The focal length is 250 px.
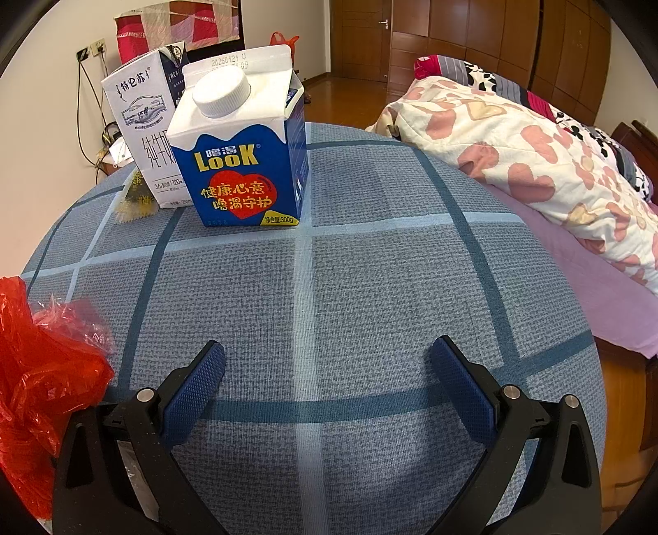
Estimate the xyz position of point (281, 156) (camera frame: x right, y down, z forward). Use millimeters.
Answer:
(-23, -61, 125)

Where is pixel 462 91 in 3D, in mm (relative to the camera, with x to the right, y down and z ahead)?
(539, -704, 711)

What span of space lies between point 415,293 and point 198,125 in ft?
0.479

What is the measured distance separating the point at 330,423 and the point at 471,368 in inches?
2.39

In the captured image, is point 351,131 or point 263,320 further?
point 351,131

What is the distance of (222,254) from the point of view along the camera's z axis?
0.493 feet

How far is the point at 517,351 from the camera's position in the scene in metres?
0.099

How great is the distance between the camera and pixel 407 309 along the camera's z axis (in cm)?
12.2

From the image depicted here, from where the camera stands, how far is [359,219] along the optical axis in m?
0.160

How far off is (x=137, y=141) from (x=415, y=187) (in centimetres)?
21.0

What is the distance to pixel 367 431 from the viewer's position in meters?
0.090

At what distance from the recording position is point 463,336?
0.109m

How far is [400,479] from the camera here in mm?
75

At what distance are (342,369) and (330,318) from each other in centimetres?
2.6

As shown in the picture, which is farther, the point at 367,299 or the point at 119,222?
the point at 119,222

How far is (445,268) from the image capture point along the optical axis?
0.133 m

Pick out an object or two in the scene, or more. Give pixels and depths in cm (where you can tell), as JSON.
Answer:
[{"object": "white screw cap", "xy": [221, 92], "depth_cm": 9.4}, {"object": "crumpled red plastic bag", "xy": [37, 369]}]

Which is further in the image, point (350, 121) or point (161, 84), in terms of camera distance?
point (350, 121)
